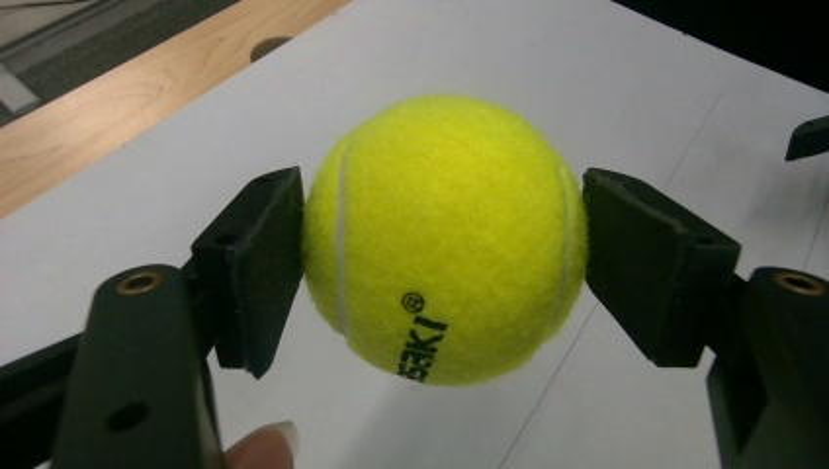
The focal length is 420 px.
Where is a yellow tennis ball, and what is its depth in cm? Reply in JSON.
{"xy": [444, 237], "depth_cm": 8.4}
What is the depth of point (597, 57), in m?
0.359
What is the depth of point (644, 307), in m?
0.086
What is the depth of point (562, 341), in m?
0.229
